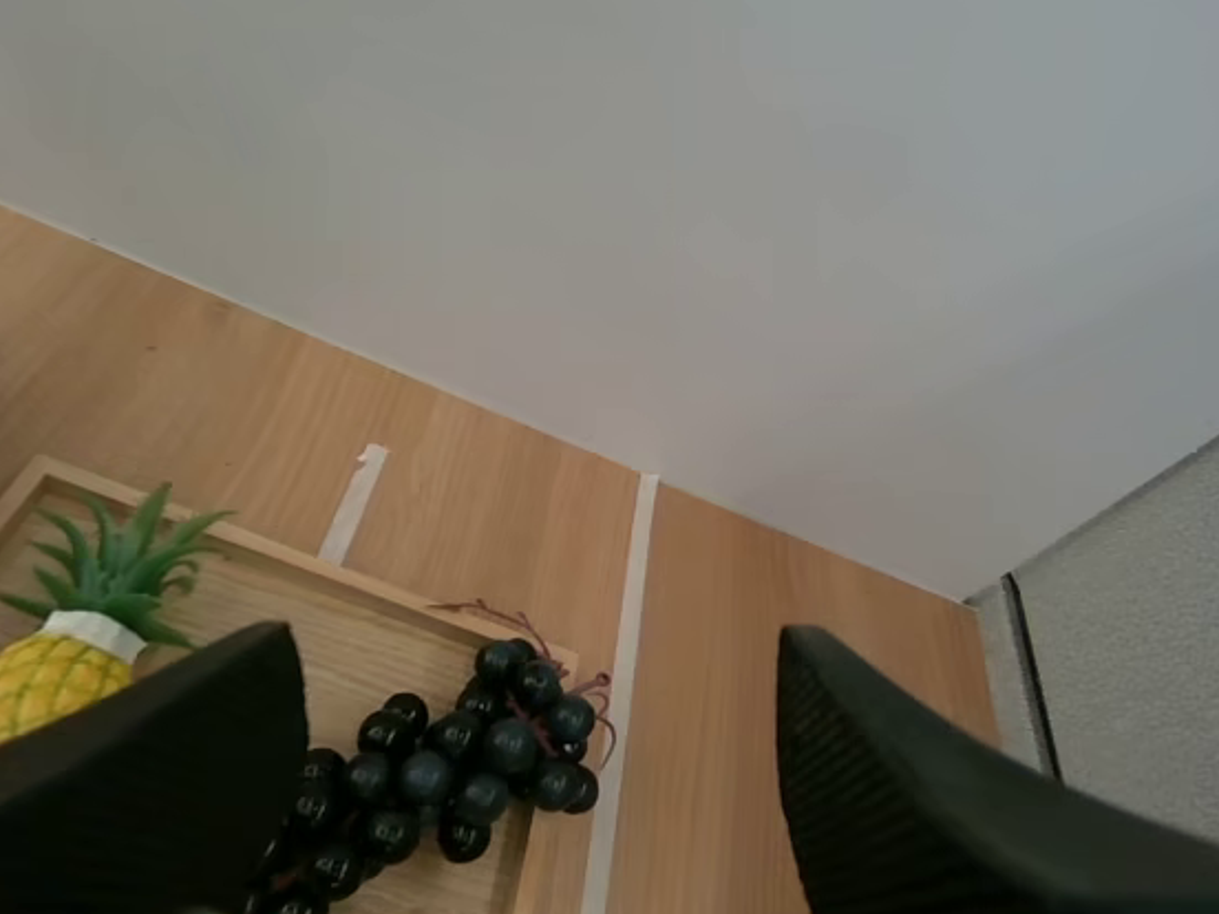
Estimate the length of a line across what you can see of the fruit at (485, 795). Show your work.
Actual size ≈ 2.2 cm
Opposite edges: (461, 820), (502, 779)
Size in the image = √((502 − 461)² + (820 − 779)²) = 58 px
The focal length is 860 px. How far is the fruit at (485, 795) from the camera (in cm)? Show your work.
Distance from the camera = focal length × actual size / size in the image = 860 × 2.2 / 58 = 32.6 cm
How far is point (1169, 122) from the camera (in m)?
0.36
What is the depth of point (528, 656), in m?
0.40
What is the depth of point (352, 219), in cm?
44.6
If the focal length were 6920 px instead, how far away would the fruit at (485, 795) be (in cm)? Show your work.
Distance from the camera = focal length × actual size / size in the image = 6920 × 2.2 / 58 = 262.5 cm
